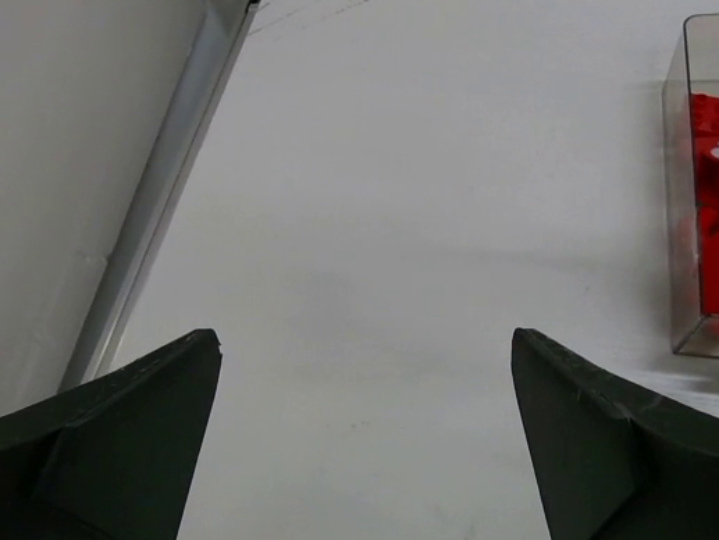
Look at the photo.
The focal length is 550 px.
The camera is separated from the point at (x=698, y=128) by fourteen inches.
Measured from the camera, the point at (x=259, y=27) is twenty-two inches away.
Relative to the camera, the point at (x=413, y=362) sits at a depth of fourteen inches.
